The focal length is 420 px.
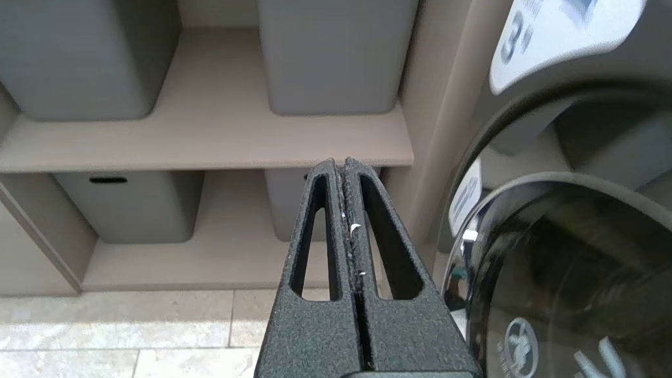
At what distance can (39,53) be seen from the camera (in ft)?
2.02

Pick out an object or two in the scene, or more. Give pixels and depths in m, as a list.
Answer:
- tubs [337, 28]: 0.637 m

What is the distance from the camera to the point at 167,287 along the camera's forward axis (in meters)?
0.99

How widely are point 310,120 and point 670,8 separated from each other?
1.911 ft

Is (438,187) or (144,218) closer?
(438,187)

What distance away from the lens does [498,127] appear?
1.397 ft

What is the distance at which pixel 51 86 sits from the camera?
0.66 m

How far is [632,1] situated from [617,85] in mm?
48

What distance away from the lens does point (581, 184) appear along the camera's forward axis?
0.32 m

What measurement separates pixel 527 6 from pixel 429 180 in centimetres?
35.1

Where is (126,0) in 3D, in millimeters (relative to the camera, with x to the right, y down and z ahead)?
(-325, -292, 628)

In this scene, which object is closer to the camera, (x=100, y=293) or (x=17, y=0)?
(x=17, y=0)

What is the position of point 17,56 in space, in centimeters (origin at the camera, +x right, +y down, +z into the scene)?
(-49.5, -20.6, 61.5)

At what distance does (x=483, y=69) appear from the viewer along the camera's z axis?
1.707ft

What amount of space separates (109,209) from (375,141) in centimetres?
61.4

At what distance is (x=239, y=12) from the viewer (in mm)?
932

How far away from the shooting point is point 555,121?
34.2 cm
